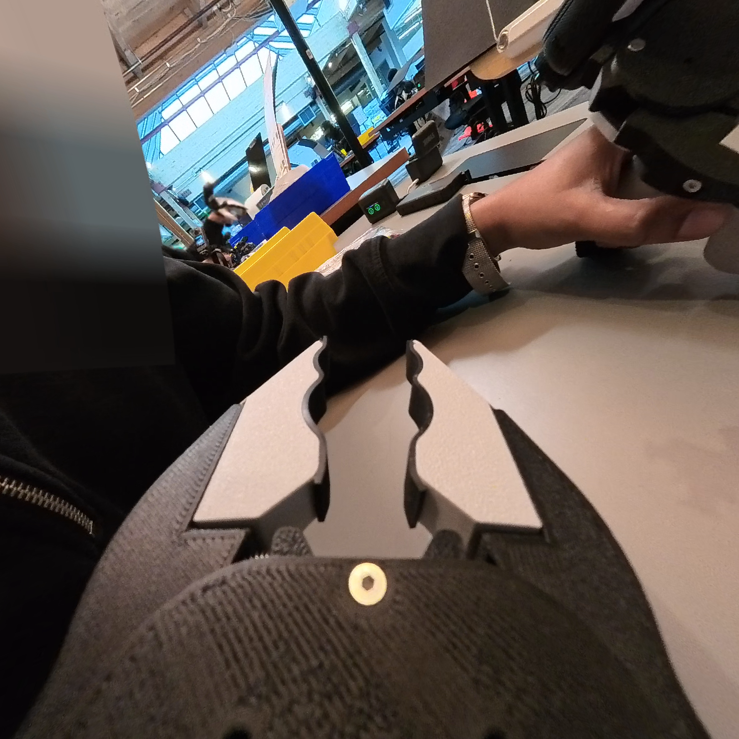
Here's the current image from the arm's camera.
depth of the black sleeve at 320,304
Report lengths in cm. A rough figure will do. 28 centimeters
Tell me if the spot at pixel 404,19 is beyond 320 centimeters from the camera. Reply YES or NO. YES
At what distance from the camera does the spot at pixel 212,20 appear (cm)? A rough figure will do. 452 centimeters
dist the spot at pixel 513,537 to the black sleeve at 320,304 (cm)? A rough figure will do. 25 centimeters
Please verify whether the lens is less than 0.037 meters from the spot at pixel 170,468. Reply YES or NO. NO
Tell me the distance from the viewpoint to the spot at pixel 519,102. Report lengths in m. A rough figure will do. 2.01 meters
